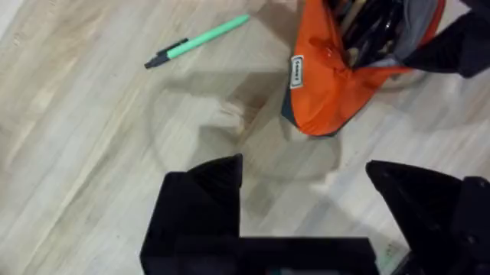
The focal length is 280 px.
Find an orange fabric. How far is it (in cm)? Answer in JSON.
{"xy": [338, 90], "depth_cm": 28.1}
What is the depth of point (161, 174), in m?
0.378
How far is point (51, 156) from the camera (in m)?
0.373
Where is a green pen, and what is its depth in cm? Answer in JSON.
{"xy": [186, 44], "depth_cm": 35.1}
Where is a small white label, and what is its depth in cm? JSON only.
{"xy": [296, 59], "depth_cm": 32.5}
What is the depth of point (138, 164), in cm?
37.6
